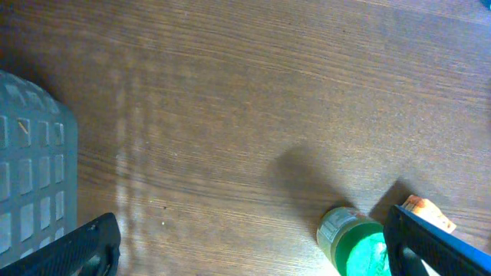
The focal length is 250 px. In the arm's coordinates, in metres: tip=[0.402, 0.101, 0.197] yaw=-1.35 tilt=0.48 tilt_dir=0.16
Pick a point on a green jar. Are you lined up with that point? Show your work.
Green jar: at (350, 234)
Going straight down, the gripper lands at: (240, 169)
Gap right in the image ≈ 0.106 m
Gap up in the image ≈ -0.054 m
Image right, in the arm's axes = (cos(yaw), sin(yaw)) = (cos(-1.35), sin(-1.35)) = (0.219, -0.976)
Image up, in the arm's axes = (-sin(yaw), cos(yaw)) = (0.976, 0.219)
Move = gap right × image right + gap up × image up = 0.106 × (0.219, -0.976) + (-0.054) × (0.976, 0.219) = (-0.029, -0.115) m
New position = tip + move = (0.402, 0.101) + (-0.029, -0.115) = (0.373, -0.014) m
Distance to move = √((-0.029)² + (-0.115)²) = 0.119 m
Lined up (within 0.02 m)? 0.119 ≥ 0.02, so no
